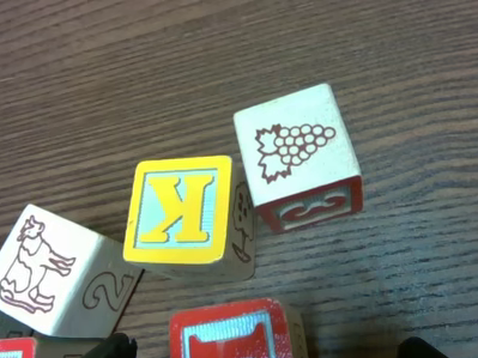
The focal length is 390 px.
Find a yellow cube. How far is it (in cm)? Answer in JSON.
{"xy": [188, 243], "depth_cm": 10.3}
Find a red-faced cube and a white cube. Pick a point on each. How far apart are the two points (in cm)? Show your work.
Red-faced cube: pixel (300, 161), depth ≈ 10.5 cm
White cube: pixel (60, 280), depth ≈ 10.7 cm
Difference in the image plane ≈ 7.4 cm
Depth difference = 10.7 − 10.5 = 0.2 cm
Distance = √(difference in the image plane² + depth difference²) = √(7.4² + 0.2²) = 7.4 cm
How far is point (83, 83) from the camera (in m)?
0.17
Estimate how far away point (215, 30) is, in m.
0.17
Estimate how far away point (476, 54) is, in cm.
13.7
